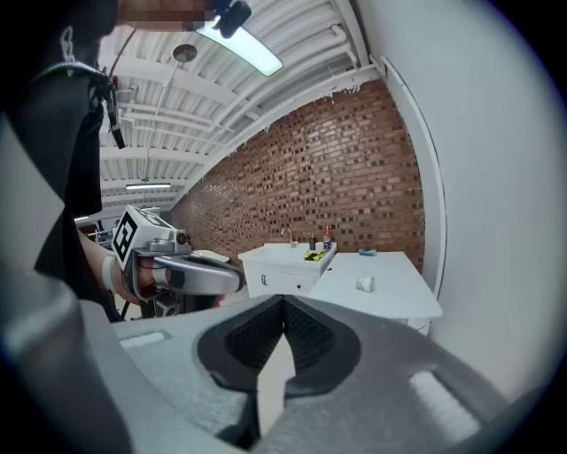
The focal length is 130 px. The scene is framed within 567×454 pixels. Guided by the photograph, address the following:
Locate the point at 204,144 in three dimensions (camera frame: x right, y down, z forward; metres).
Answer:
(-1.713, -1.765, 2.338)

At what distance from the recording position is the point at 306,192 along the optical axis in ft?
4.826

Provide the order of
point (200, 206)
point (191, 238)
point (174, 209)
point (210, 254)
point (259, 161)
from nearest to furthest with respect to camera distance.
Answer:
point (259, 161) < point (210, 254) < point (200, 206) < point (191, 238) < point (174, 209)

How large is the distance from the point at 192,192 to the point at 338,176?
3.874m

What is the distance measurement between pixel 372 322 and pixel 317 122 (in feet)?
5.745

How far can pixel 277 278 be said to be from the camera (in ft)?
4.082

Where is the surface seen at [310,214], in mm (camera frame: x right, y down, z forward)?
(289, -153, 1478)

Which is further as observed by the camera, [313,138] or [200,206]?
[200,206]

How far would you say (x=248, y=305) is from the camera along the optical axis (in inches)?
3.44

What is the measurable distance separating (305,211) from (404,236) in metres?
1.034

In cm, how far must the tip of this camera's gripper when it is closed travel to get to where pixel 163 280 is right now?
13.6

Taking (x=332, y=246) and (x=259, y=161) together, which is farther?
(x=259, y=161)

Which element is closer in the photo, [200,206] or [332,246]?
[332,246]

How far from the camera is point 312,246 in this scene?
54.75 inches

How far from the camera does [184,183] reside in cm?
370.6

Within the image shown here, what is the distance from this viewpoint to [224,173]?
2319 millimetres

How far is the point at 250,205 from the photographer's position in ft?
6.574

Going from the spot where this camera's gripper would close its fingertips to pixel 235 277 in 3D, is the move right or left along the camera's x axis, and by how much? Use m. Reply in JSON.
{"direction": "left", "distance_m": 0.050}

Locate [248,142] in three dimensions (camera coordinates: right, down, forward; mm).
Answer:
(-574, -1357, 1880)

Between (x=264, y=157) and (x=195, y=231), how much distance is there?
10.346 ft

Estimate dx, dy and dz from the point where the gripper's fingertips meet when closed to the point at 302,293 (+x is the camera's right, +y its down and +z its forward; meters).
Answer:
(0.164, 0.530, 1.002)

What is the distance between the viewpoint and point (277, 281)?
4.103 feet

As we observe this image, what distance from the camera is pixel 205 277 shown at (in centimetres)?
13.0

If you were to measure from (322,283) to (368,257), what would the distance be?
0.526 m

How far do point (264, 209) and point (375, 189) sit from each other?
1.362 m

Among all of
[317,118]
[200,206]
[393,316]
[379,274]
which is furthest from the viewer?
[200,206]

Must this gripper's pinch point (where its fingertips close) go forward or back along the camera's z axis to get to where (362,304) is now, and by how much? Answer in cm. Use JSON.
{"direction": "forward", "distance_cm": 37.9}
